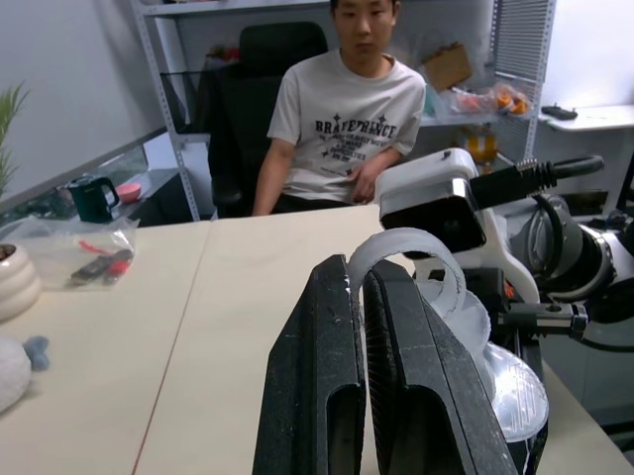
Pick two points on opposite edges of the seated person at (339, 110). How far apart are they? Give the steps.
True size ≈ 44.3 cm
Opposite edges: (276, 97), (418, 128)
Size in the image = √((418 − 276)² + (128 − 97)²) = 145 px
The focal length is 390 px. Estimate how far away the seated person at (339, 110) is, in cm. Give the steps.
Distance = focal length × true size ÷ size in the image = 390 × 44.3 ÷ 145 = 119.2 cm
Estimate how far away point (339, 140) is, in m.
1.15
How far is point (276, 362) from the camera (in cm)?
6.7
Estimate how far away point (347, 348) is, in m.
0.07
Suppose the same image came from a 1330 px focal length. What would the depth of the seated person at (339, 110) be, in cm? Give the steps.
Distance = focal length × true size ÷ size in the image = 1330 × 44.3 ÷ 145 = 406.3 cm
